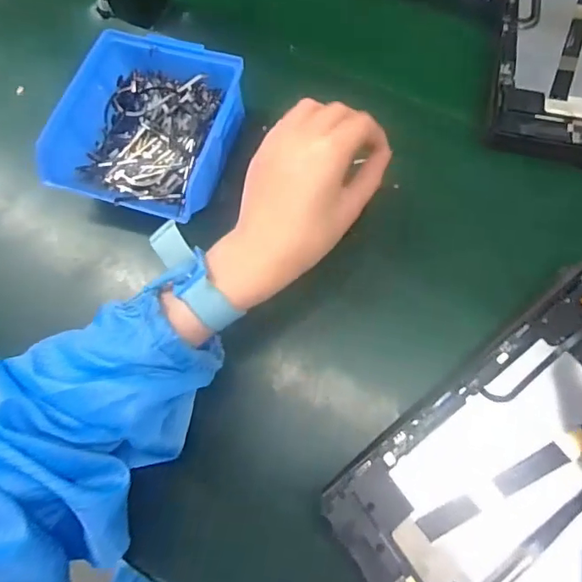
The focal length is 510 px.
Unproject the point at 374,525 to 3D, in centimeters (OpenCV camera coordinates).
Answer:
(4.8, 13.0, 32.8)

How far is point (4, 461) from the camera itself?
29.1cm

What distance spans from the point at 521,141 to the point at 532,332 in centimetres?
14.7

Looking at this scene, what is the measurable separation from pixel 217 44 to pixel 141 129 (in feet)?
0.382

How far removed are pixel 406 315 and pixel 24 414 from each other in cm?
26.5

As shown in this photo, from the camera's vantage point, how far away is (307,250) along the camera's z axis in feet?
0.997

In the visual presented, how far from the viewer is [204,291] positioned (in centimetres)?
29.7

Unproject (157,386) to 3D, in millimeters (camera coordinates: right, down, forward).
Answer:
(-73, 49, 295)

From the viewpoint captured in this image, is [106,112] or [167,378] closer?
[167,378]

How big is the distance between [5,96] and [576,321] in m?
0.504

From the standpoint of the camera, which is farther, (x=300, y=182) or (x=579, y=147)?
(x=579, y=147)

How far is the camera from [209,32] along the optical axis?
17.76 inches

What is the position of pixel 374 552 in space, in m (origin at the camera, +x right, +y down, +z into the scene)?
(0.047, 0.143, 0.325)

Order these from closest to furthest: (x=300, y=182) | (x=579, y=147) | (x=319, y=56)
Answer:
(x=300, y=182), (x=579, y=147), (x=319, y=56)

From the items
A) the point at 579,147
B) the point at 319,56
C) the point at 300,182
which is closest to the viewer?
the point at 300,182

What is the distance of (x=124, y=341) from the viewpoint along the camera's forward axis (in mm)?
295

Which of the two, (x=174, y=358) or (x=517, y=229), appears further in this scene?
(x=517, y=229)

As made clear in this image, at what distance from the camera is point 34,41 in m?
0.483

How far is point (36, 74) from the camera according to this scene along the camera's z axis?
0.469 meters

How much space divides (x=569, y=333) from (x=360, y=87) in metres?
0.247

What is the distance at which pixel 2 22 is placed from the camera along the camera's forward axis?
19.25 inches

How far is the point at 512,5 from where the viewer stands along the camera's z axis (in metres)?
0.420

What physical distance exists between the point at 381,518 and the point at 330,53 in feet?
1.184
